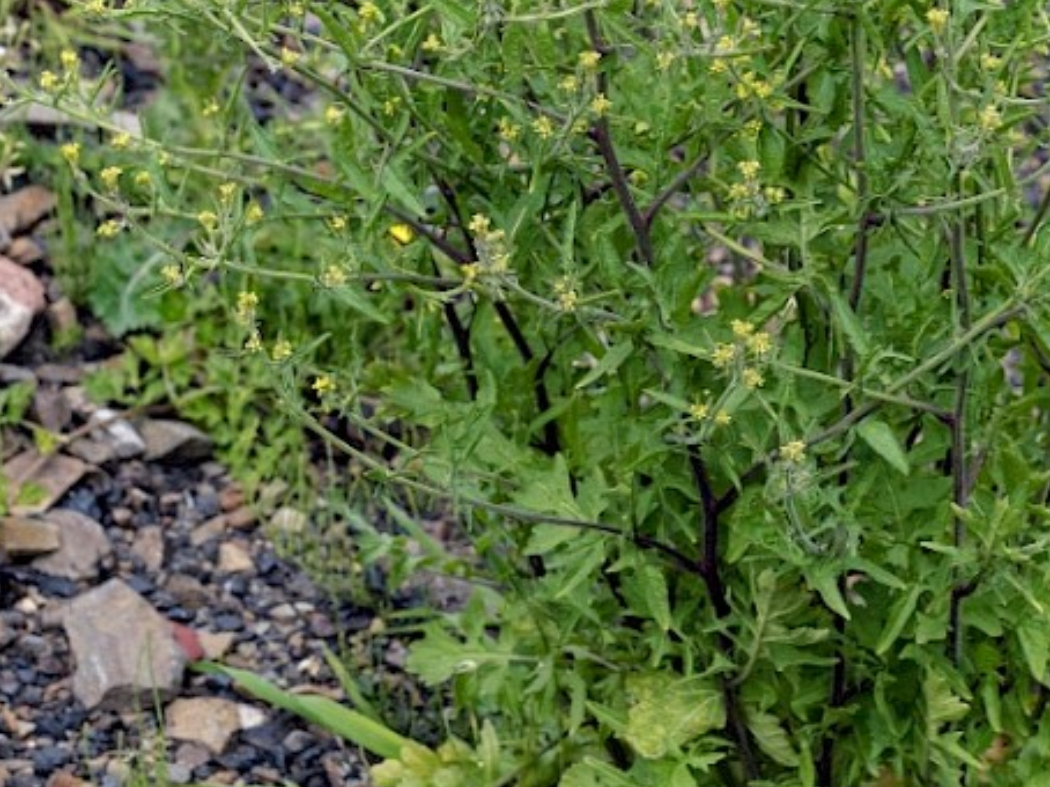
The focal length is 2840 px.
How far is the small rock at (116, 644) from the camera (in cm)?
315.1
